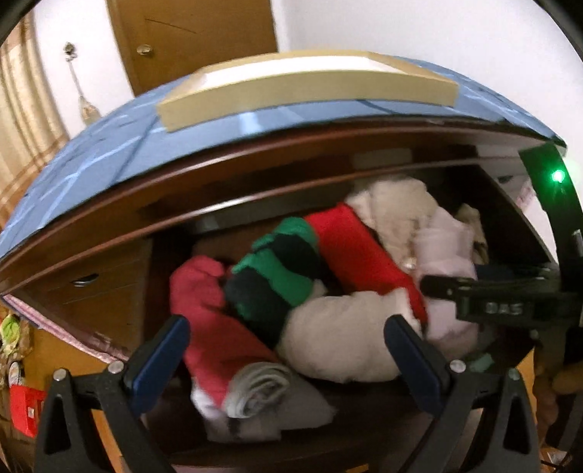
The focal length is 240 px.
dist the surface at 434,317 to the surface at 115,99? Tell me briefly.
Roughly 1459mm in a straight line.
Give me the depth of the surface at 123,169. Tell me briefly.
Maybe 147mm.
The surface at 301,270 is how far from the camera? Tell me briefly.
About 199mm from the camera.
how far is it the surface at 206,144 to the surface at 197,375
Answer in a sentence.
That's roughly 160mm.
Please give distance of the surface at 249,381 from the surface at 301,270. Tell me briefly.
Roughly 102mm in a straight line.
